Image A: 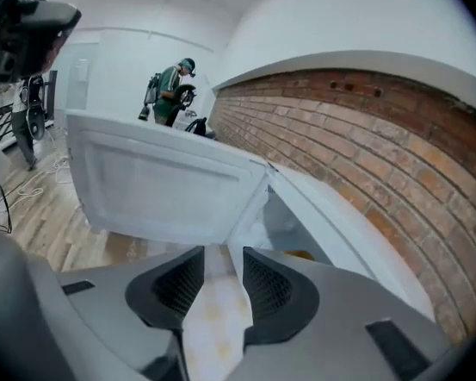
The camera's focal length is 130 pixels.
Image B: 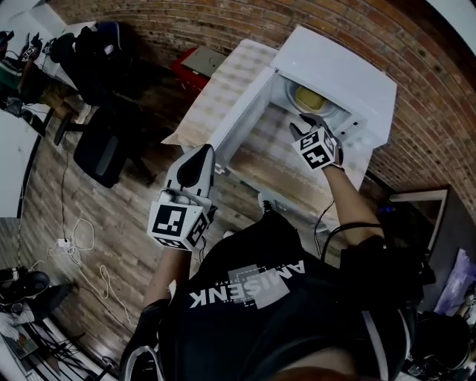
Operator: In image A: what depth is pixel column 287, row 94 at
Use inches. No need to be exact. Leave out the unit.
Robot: 24
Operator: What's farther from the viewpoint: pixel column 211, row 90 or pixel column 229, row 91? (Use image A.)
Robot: pixel column 211, row 90
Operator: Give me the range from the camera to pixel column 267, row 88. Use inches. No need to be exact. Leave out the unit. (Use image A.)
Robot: 31
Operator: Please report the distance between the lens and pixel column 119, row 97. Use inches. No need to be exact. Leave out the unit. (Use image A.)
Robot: 60
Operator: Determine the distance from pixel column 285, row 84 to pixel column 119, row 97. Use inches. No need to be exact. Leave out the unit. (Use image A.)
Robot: 114
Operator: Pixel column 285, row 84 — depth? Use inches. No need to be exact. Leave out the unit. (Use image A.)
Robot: 25
